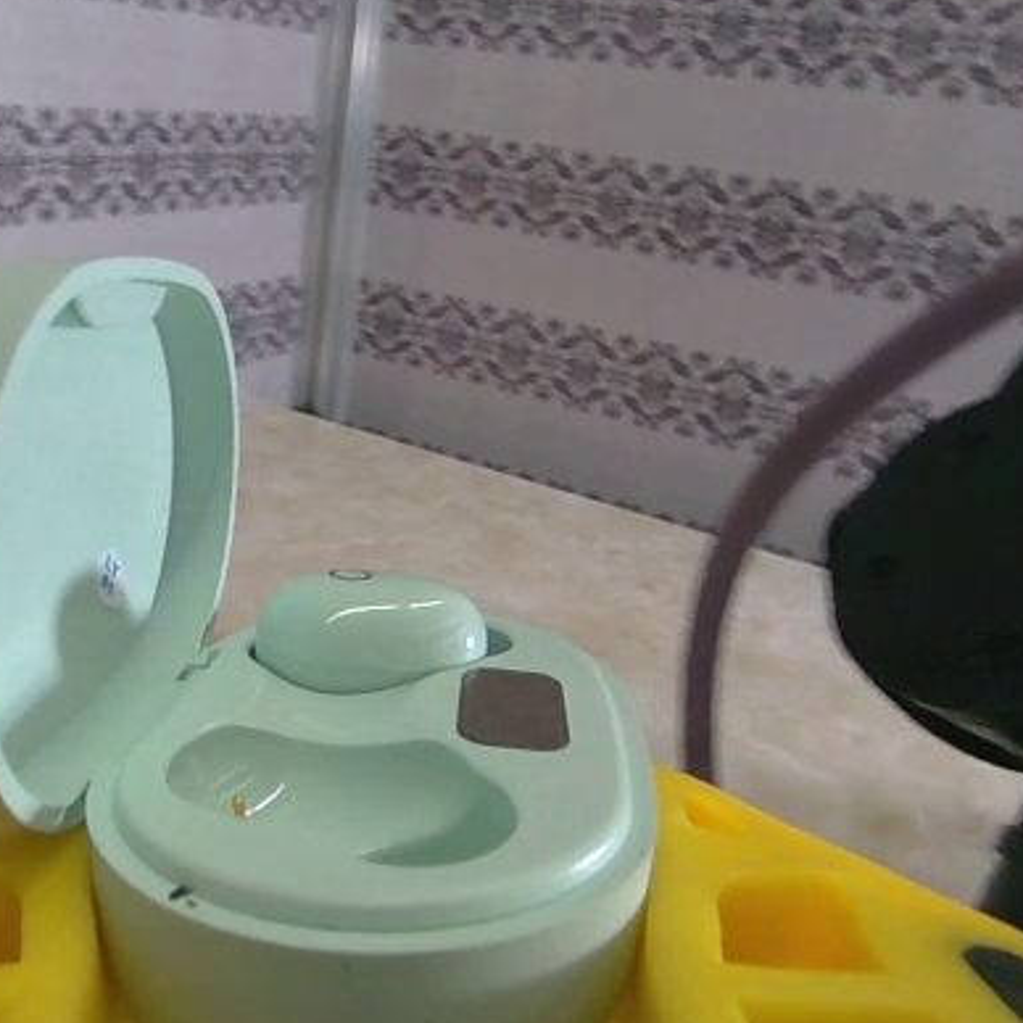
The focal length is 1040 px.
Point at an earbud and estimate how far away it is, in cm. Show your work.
Pixel: (370, 628)
Edge pixels: (257, 632), (486, 632)
Span in the image = 486 - 257 = 229 px
Actual span ≈ 2.0 cm
Depth = focal length · actual span / span in the image = 1040 · 2.0 / 229 = 9.1 cm
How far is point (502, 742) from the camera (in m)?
0.08
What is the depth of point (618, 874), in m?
0.06
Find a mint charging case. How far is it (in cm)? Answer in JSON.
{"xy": [370, 826], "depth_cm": 7.0}
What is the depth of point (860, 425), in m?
0.74
